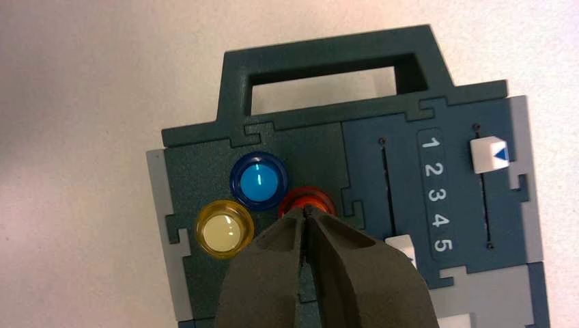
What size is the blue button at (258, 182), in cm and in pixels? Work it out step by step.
Real span ~ 2.0 cm
Edge pixels: (250, 199), (267, 166)
Span in the image = sqrt((267 - 250)**2 + (199 - 166)**2) = 37 px
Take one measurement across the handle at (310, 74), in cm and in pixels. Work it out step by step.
Real span ~ 12.7 cm
Edge pixels: (220, 88), (440, 55)
Span in the image = sqrt((440 - 220)**2 + (88 - 55)**2) = 222 px
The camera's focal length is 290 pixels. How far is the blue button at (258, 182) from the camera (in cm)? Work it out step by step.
Distance from the camera = focal length * real span / span in the image = 290 * 2.0 / 37 = 15.7 cm
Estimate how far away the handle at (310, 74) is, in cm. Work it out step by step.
Distance from the camera = focal length * real span / span in the image = 290 * 12.7 / 222 = 16.6 cm
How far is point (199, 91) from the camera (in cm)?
24.8
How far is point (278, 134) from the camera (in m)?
0.164
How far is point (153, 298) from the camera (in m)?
0.254
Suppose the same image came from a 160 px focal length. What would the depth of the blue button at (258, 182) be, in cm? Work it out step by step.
Distance from the camera = focal length * real span / span in the image = 160 * 2.0 / 37 = 8.6 cm
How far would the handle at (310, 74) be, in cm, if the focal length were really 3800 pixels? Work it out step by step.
Distance from the camera = focal length * real span / span in the image = 3800 * 12.7 / 222 = 217.4 cm
